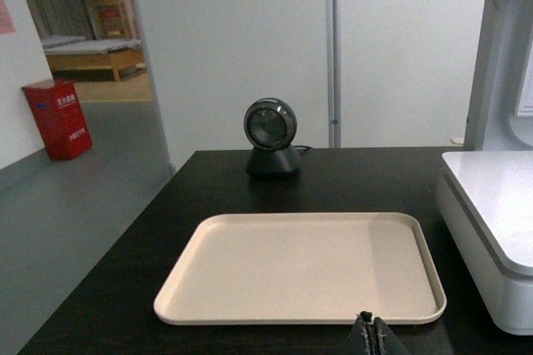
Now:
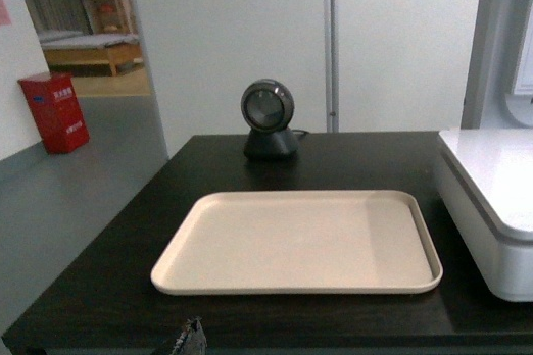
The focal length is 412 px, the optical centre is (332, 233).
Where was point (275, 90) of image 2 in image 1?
[277, 109]
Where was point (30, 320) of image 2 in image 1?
[33, 352]
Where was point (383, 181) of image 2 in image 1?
[386, 201]
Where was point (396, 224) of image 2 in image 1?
[399, 249]
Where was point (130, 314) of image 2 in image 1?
[133, 346]
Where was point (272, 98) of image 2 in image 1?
[274, 117]
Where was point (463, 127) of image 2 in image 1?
[465, 147]
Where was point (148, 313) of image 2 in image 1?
[151, 345]
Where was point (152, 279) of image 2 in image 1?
[155, 308]
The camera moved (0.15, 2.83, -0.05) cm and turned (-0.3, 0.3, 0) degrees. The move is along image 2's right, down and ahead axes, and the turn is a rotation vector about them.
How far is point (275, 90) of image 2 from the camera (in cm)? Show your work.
Match in image 1: (277, 109)
Lens distortion: small
With the camera's turn undone = (277, 109) rotated by (0.3, -0.3, 0) degrees = (275, 107)
Parallax in y = 107 - 90 = 17 px
Pixels from centre = 107 - 233 = -126 px
Depth = (focal length * move down - pixels from centre * move ahead) / parallax = (412 * 2.83 - (-126) * (-0.05)) / 17 = (1165.96 - 6.3) / 17 = 1159.66 / 17 = 68.2 cm
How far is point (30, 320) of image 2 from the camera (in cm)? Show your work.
Match in image 1: (33, 352)
Lens distortion: small
With the camera's turn undone = (33, 352) rotated by (0.3, -0.3, 0) degrees = (30, 350)
Parallax in y = 350 - 320 = 30 px
Pixels from centre = 350 - 233 = 117 px
Depth = (focal length * move down - pixels from centre * move ahead) / parallax = (412 * 2.83 - 117 * (-0.05)) / 30 = (1165.96 - (-5.85)) / 30 = 1171.81 / 30 = 39.1 cm
